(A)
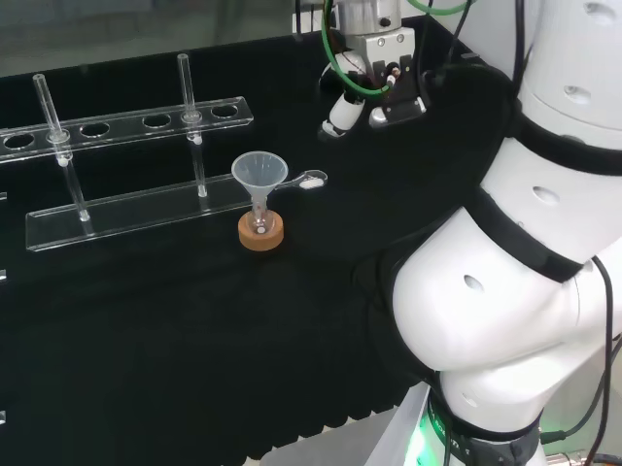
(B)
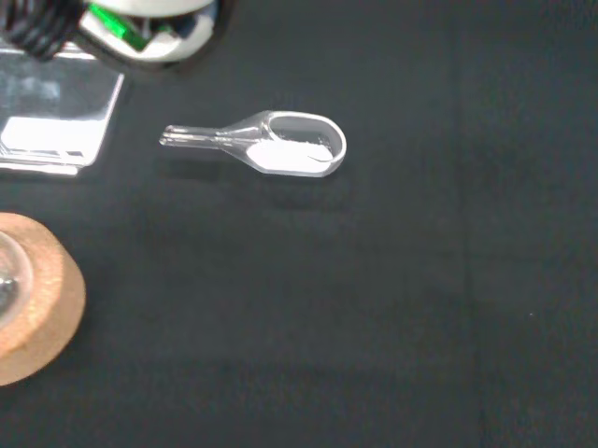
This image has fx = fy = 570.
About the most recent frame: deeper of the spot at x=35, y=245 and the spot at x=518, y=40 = spot at x=518, y=40
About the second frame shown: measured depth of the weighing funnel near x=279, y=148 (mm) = 334
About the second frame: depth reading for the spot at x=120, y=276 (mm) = 297
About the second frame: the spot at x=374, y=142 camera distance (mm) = 339
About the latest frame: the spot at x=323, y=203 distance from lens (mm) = 318
